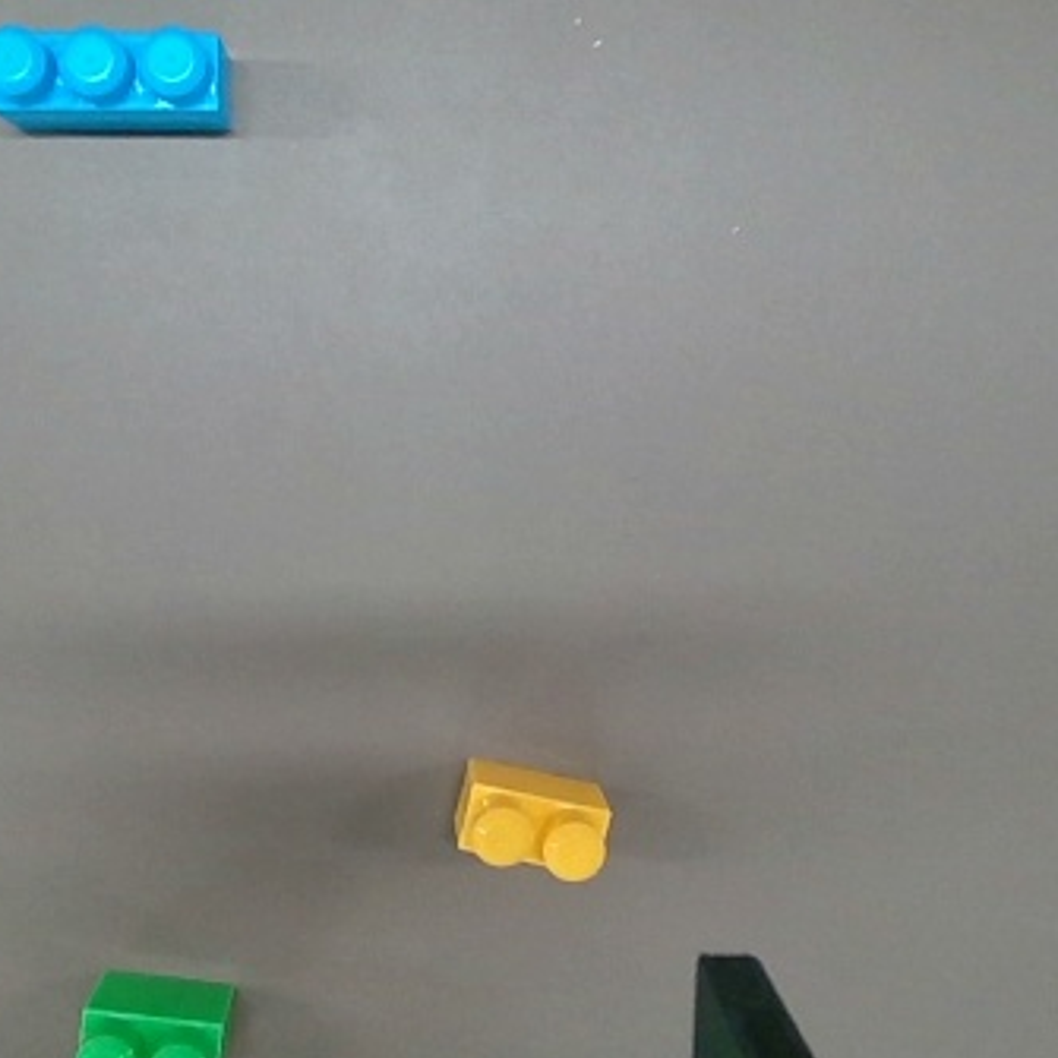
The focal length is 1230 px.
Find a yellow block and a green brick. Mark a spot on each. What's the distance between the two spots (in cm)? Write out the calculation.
Yellow block: pixel (535, 822), depth ≈ 52.5 cm
Green brick: pixel (156, 1034), depth ≈ 53.3 cm
Gap across the image ≈ 19.0 cm
Depth gap = 53.3 - 52.5 = 0.8 cm
Total distance = √(gap across the image² + depth gap²) = √(19.0² + 0.8²) = 19.0 cm
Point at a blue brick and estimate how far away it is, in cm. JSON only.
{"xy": [105, 74], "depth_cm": 47.8}
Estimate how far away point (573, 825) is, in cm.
52.2
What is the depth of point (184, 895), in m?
0.570
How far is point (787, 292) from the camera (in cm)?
54.3
